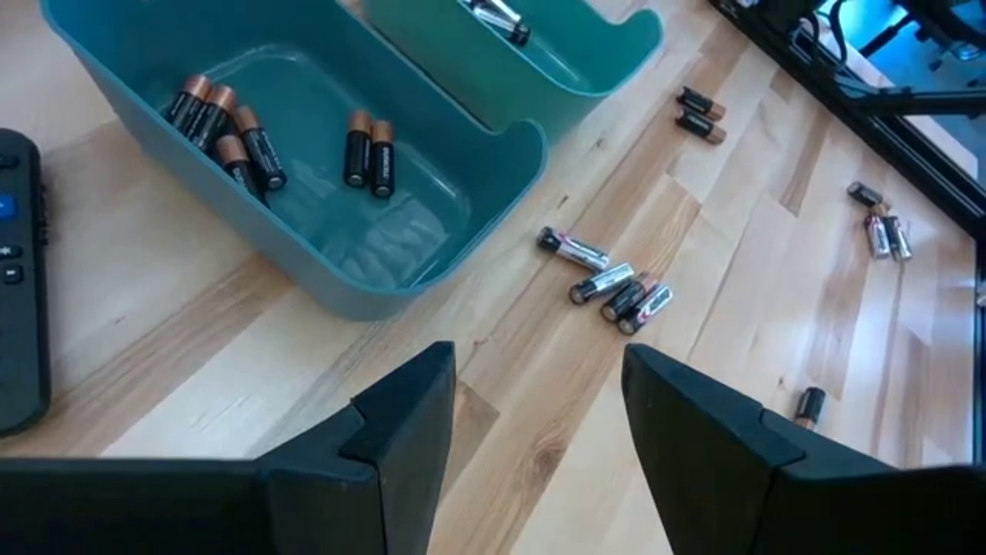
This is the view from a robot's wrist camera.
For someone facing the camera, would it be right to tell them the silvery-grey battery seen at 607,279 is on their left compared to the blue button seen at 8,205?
yes
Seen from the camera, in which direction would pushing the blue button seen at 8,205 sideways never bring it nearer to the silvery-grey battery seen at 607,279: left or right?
left
